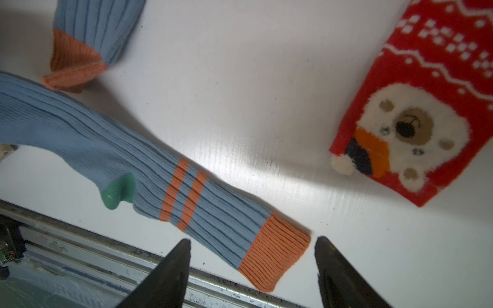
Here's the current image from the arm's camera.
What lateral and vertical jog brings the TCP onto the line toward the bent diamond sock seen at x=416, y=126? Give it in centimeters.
Right by 10.2 centimeters, up by 5.4 centimeters

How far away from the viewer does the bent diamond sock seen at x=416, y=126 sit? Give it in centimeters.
Around 10.5 centimeters

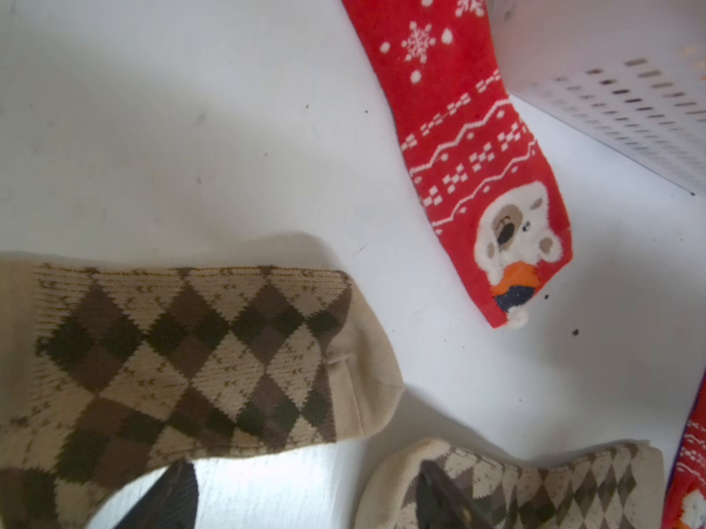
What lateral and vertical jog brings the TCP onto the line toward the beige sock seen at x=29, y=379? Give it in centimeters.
Left by 8.7 centimeters, up by 1.8 centimeters

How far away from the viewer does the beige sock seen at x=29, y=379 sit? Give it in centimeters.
Around 10.3 centimeters

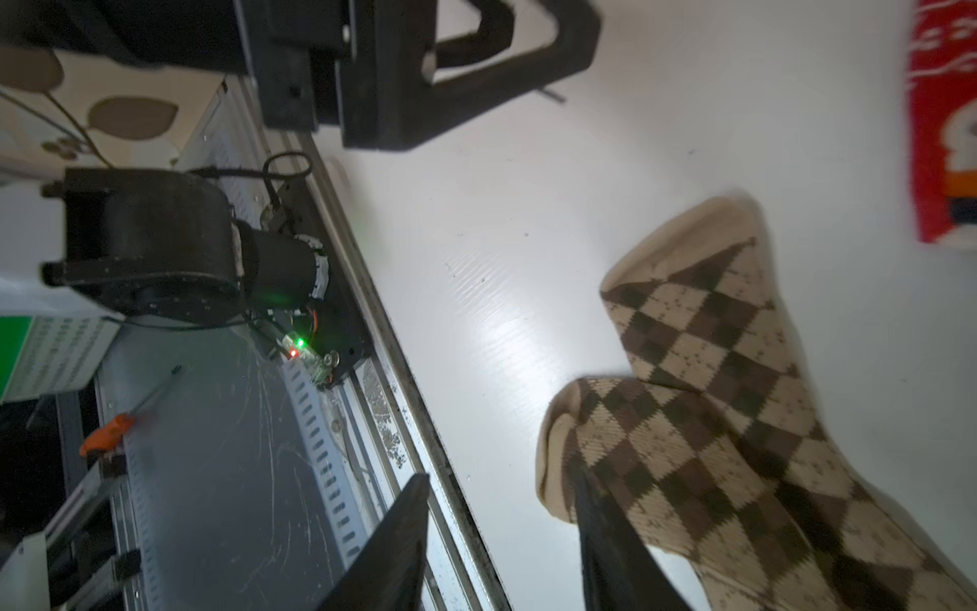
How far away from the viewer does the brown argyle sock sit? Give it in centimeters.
Around 17.4 centimeters

